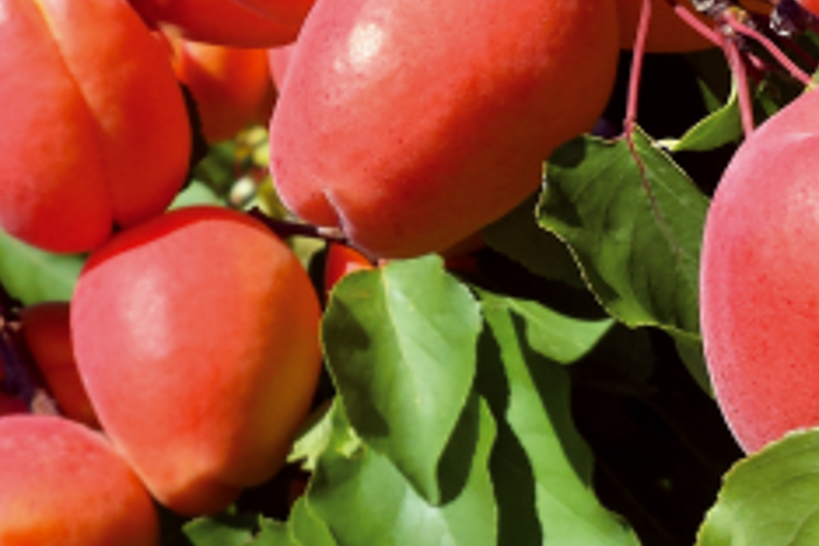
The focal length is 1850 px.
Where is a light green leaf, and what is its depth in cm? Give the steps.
Position in the image: (404, 362)
Opposite edges: (393, 264), (418, 491)
Apparent size = √((418 - 393)² + (491 - 264)²) = 228 px
True size ≈ 3.7 cm
Depth = focal length · true size / apparent size = 1850 · 3.7 / 228 = 30.0 cm
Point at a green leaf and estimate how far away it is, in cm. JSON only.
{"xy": [547, 470], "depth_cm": 30.6}
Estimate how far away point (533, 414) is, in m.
0.310
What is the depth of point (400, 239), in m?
0.270
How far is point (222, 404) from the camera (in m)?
0.312
